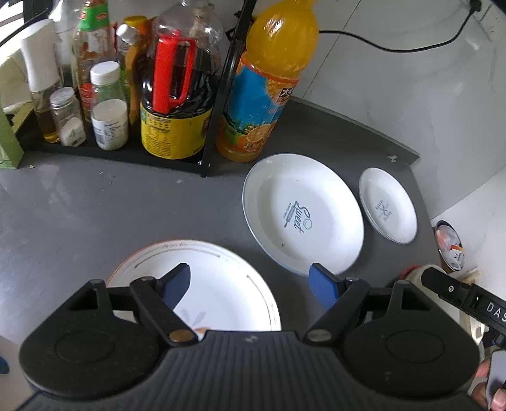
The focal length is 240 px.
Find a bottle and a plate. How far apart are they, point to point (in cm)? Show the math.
Bottle: at (94, 39), depth ≈ 19.2 cm
Plate: at (303, 214), depth ≈ 37.1 cm
Gap in the image plane ≈ 36.8 cm
Depth gap = 37.1 - 19.2 = 17.9 cm
Straight-line distance = √(gap in the image plane² + depth gap²) = √(36.8² + 17.9²) = 40.9 cm
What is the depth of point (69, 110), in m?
0.244
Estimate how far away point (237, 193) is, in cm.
36.1
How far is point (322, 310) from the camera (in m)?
0.310
